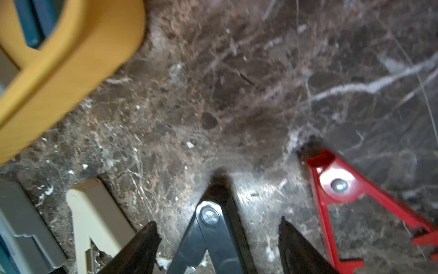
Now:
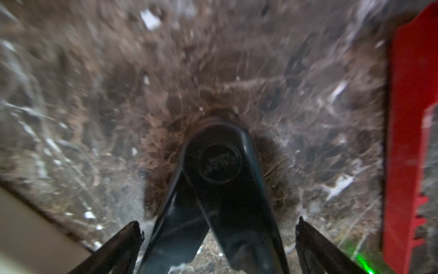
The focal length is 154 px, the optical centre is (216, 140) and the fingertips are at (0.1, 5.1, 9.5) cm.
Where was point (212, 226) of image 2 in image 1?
[207, 248]
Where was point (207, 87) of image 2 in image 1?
[213, 173]
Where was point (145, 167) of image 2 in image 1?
[180, 207]
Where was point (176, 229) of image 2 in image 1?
[191, 245]
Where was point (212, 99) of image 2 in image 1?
[215, 179]
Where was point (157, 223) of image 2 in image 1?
[182, 240]
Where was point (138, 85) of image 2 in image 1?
[182, 169]
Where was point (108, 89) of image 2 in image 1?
[169, 169]
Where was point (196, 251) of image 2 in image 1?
[200, 260]
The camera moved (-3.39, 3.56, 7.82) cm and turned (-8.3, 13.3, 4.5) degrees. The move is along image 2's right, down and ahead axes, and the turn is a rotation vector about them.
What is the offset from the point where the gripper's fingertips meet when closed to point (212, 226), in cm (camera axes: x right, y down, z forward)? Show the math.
In image 1: (207, 248)
Lens distortion: small
Without the rotation = (207, 248) rotated by (8.3, -13.3, -4.5) degrees = (180, 222)
Parallax in x = 180 - 212 = -32 px
Pixels from centre = 180 - 216 = -36 px
Depth = (focal length * move right - pixels from centre * move ahead) / parallax = (154 * (-3.39) - (-36) * 7.82) / (-32) = (-522.06 - (-281.52)) / (-32) = -240.54 / (-32) = 7.5 cm
Right of the camera: about -0.2 cm
Down from the camera: about 3.9 cm
Offset = (right, down, depth) - fingertips = (-0.2, 3.9, 7.5) - (0.1, 5.1, 9.5) = (-0.3, -1.2, -2.0) cm
Would closing now pinch that exact spot? no
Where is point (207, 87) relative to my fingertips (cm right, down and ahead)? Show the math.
In image 1: (213, 173)
Lens distortion: small, but non-square pixels can throw off triangulation
Depth by eye: about 7.8 cm
Right of the camera: about -0.5 cm
Down from the camera: about -2.5 cm
Offset = (right, down, depth) - fingertips = (-0.5, -2.5, 7.8) - (0.1, 5.1, 9.5) = (-0.6, -7.6, -1.7) cm
Would closing now pinch that exact spot? no
